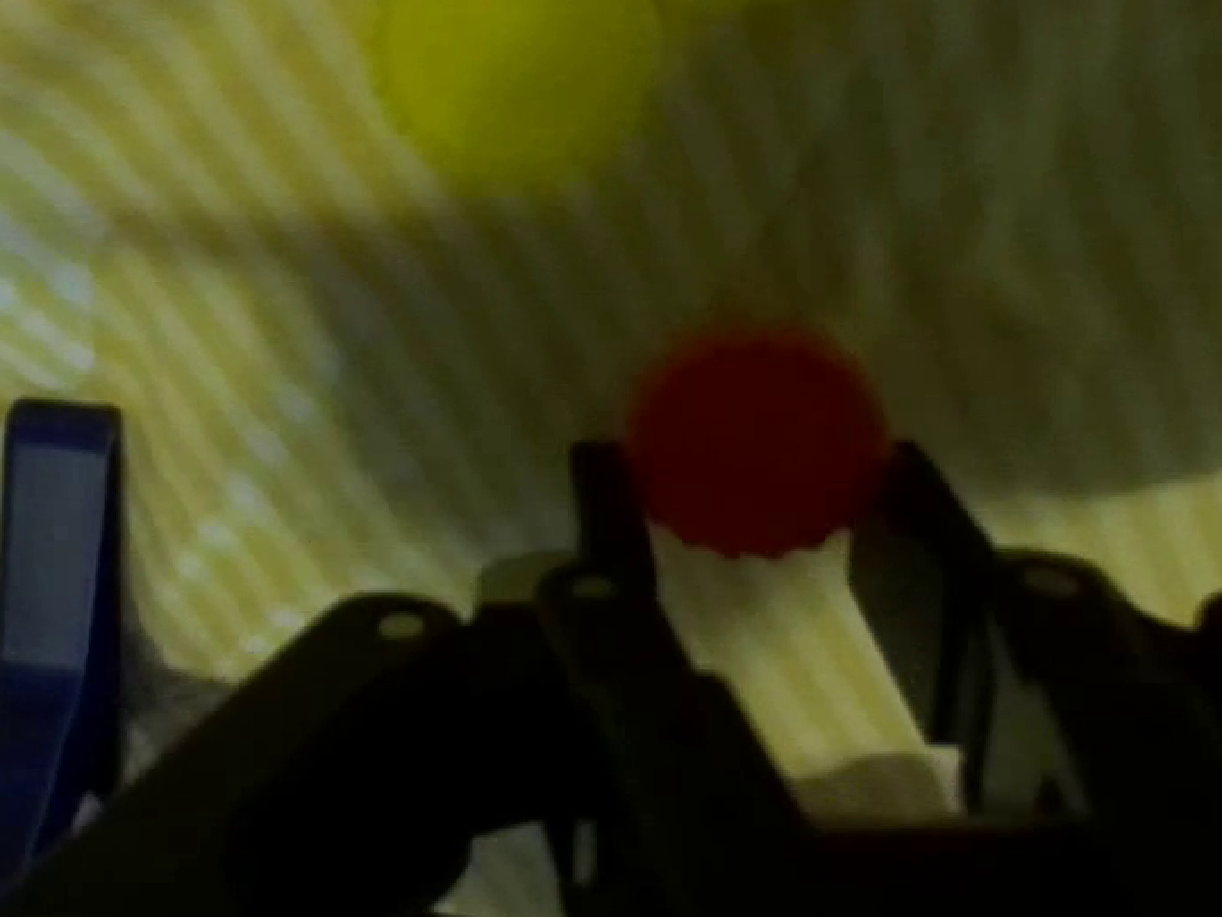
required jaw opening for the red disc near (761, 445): 1.2 inches
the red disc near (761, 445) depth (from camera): 5.9 inches
